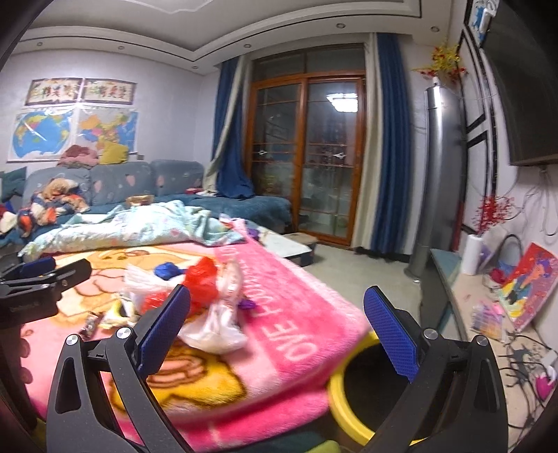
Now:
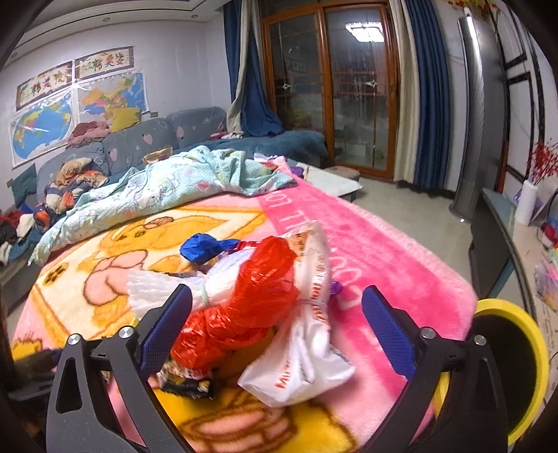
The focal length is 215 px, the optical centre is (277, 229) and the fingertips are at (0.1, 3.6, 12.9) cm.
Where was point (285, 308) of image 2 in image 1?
[208, 296]
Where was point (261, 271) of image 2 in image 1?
[197, 270]
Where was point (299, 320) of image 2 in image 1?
[216, 305]
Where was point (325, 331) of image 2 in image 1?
[230, 312]
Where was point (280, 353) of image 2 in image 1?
[203, 321]
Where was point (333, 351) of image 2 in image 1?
[234, 327]
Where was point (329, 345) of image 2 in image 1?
[232, 322]
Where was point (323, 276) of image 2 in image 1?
[235, 286]
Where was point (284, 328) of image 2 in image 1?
[208, 308]
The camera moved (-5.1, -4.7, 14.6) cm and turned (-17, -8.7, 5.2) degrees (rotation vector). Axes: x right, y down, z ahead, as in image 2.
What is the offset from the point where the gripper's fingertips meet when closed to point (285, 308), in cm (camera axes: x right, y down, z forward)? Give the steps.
Same point in image 1: (208, 296)
Lens distortion: small
Corrected for the turn = (208, 296) rotated by (17, 8.7, -5.2) degrees = (248, 233)
Parallax in y = 233 - 308 = -75 px
Pixels from centre = 233 - 229 = 4 px
Depth = (focal length * move down - pixels from centre * move ahead) / parallax = (215 * (-4.7) - 4 * 14.6) / (-75) = (-1010.5 - 58.4) / (-75) = -1068.9 / (-75) = 14.3 cm
Right of the camera: about 0.6 cm
Down from the camera: about 5.6 cm
From the fingertips = (right, down, depth) - fingertips = (0.6, 5.6, 14.3) - (0.1, 3.6, 12.9) = (0.5, 2.0, 1.4) cm
If I closed now, would that point be between the fingertips? no
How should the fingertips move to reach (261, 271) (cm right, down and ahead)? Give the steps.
Same point in image 1: (197, 270)
Lens distortion: too large to triangulate
Depth: about 14.1 cm
Right of the camera = (x - centre x) * depth / focal length = (261 - 277) * 14.1 / 215 = -1.0 cm
Down from the camera = (y - centre y) * depth / focal length = (271 - 229) * 14.1 / 215 = 2.8 cm
From the fingertips = (right, down, depth) - fingertips = (-1.0, 2.8, 14.1) - (0.1, 3.6, 12.9) = (-1.1, -0.8, 1.2) cm
If I closed now, would that point be between the fingertips? maybe
